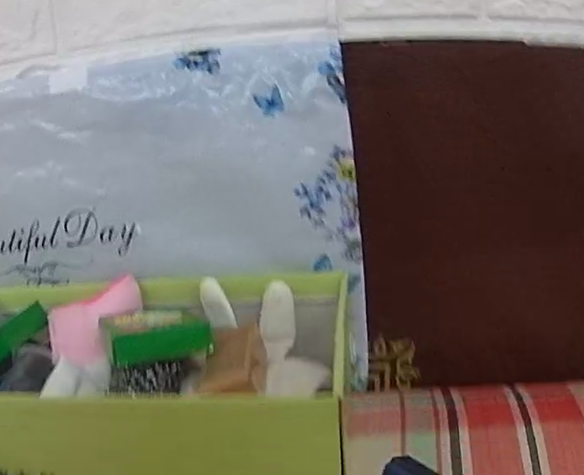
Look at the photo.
More than 0.5 m between the camera and the point at (116, 473)?
No
Can you estimate how far the point at (137, 94) is from the point at (54, 431)?
0.230 m
How far is the point at (230, 164) from me, looking through this camera?
0.418 m
Does the point at (307, 402) appear closer to the camera than the point at (406, 447) in this picture?
Yes
Estimate the distance from the camera to the point at (347, 81).
0.400 m
Estimate the distance from the camera to the point at (137, 94).
0.410 m
